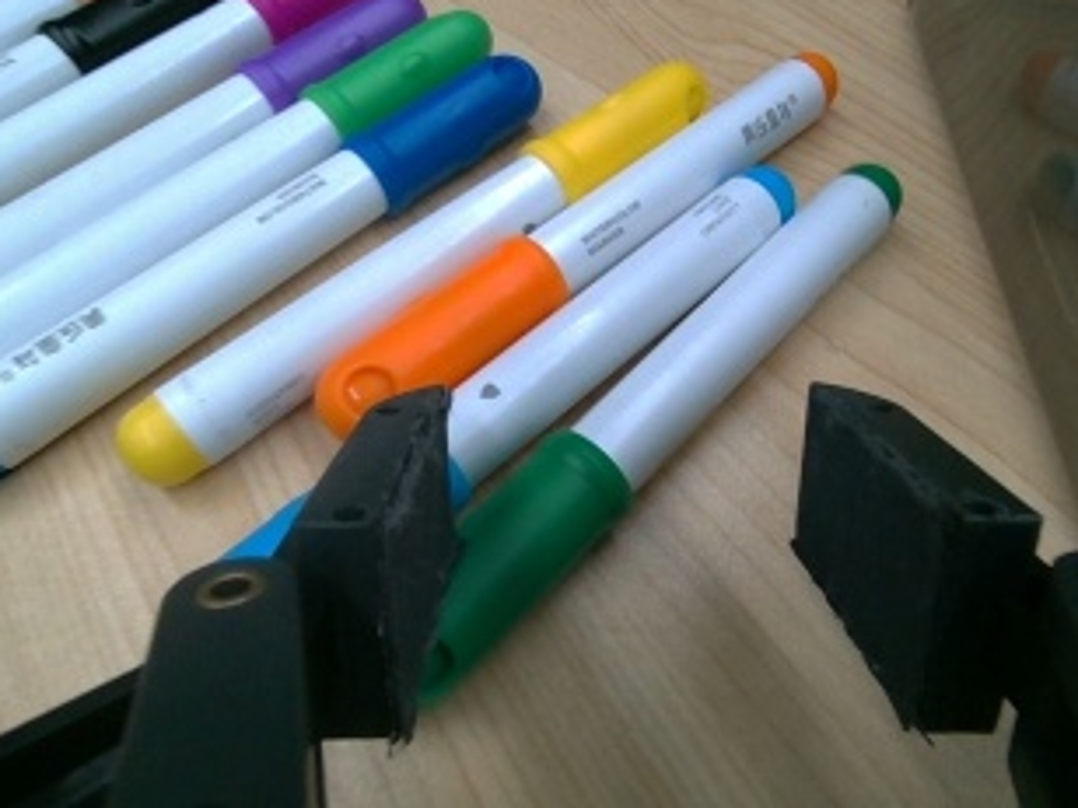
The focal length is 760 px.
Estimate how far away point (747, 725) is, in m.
0.111
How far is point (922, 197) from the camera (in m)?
0.168
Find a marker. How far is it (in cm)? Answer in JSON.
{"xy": [5, 414], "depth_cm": 11.9}
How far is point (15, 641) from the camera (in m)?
0.114
